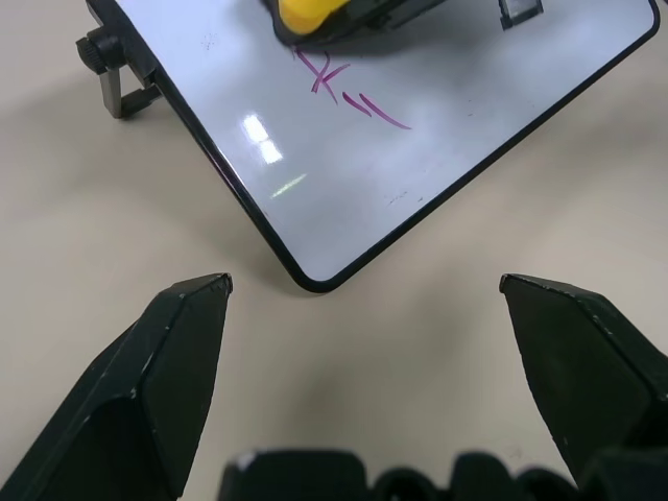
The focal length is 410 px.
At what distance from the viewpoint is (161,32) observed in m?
0.149

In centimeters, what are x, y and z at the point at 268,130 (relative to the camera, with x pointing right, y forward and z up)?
(-2.5, 16.2, 4.8)

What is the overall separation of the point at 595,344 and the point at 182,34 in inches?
6.41

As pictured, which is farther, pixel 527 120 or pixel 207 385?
pixel 527 120

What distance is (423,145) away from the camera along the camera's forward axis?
184mm

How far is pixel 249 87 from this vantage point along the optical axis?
16.0 centimetres

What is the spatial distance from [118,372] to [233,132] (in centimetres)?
11.6

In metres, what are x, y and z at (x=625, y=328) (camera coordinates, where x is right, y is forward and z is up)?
(0.049, 0.068, -0.013)

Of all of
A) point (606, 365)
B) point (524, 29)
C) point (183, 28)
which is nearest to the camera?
point (606, 365)

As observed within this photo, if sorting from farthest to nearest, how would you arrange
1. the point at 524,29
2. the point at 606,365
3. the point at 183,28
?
the point at 524,29
the point at 183,28
the point at 606,365

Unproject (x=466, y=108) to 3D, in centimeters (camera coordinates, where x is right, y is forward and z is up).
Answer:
(6.3, 19.3, 6.9)

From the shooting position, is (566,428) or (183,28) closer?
(566,428)

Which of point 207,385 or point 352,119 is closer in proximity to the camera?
point 207,385

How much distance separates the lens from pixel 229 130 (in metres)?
0.157

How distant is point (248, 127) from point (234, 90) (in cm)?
1.5

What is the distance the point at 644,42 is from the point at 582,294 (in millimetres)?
248

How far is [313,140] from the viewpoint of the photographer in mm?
167

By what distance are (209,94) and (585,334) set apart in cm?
14.4

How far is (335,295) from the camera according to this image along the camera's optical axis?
181 millimetres

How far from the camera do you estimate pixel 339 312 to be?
176 millimetres

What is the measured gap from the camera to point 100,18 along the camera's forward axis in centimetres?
14.1

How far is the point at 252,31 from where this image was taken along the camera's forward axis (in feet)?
0.526
